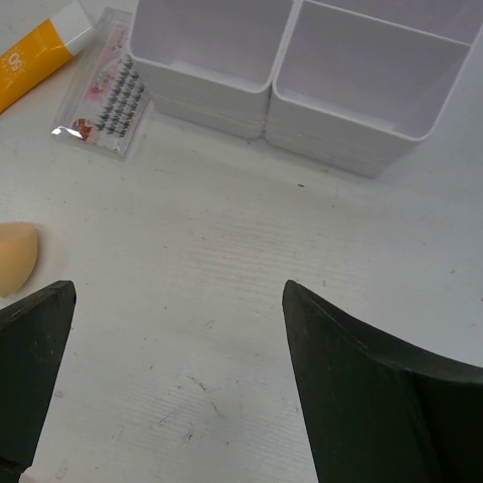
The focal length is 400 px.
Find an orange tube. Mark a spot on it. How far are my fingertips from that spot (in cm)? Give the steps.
Where the fingertips would meet: pixel (177, 291), depth ≈ 14.9 cm
Orange tube: pixel (23, 67), depth ≈ 31.4 cm
Ahead = object depth - fingertip depth = 31.4 - 14.9 = 16.5 cm
Right of the fingertips ≈ -13.1 cm
Down from the fingertips ≈ -16.1 cm
Distance = √(ahead² + right² + down²) = √(16.5² + (-13.1)² + (-16.1)²) = 26.5 cm
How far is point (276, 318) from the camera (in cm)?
27.9
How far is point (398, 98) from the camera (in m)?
0.261
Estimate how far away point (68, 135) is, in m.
0.320
